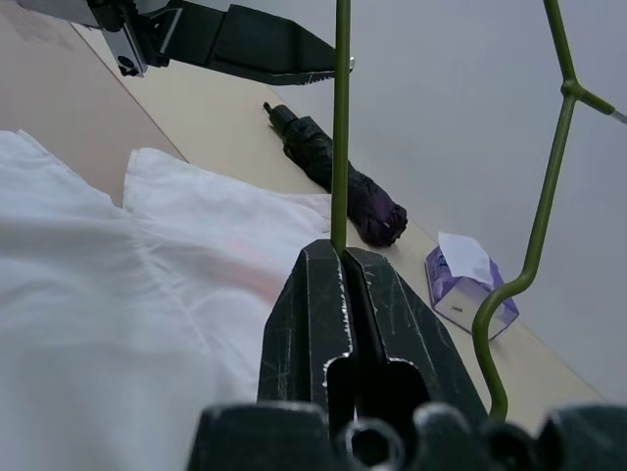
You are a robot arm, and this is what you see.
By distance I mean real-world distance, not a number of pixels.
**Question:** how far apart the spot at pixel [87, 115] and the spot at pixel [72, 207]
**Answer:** Just about 16.9cm.

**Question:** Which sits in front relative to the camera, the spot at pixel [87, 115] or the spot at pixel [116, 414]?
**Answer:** Closer: the spot at pixel [116, 414]

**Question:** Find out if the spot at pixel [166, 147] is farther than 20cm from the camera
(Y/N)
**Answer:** Y

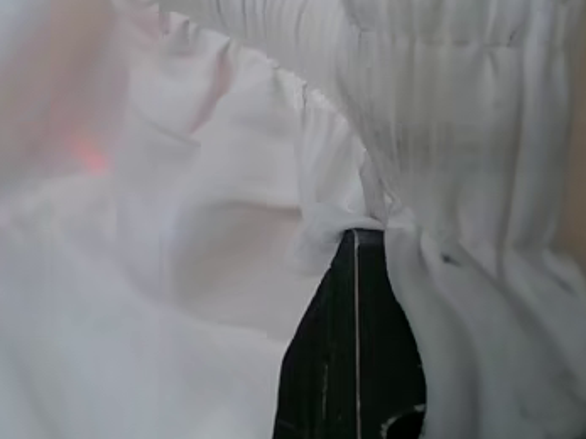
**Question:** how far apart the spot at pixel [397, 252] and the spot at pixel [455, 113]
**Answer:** Just about 1.5cm.

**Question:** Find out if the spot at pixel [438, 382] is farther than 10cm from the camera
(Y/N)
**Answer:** N

